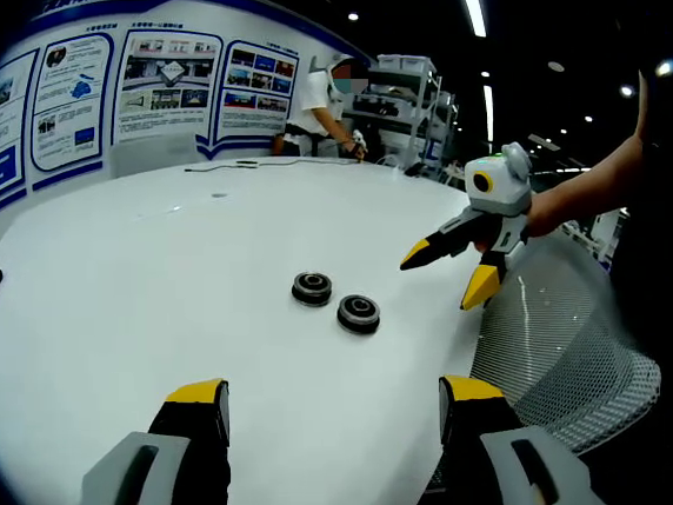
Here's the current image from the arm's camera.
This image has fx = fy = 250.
In this image, which is closer: the surface at column 182, row 257 or the surface at column 315, row 417?
The surface at column 315, row 417
Distance of the surface at column 141, row 221 from the lens? Answer in centimeters.
37.5 centimetres
distance camera the surface at column 464, row 213
Answer in centimeters.
30.0 centimetres
From this vantage point, how far off is the surface at column 301, row 140? Answer in centimeters.
161.0 centimetres
Depth reading at the surface at column 347, row 353? Answer in centimeters.
21.1 centimetres
Checking: how far is the surface at column 147, row 110 from my camera right now? Answer in centimeters.
134.0 centimetres
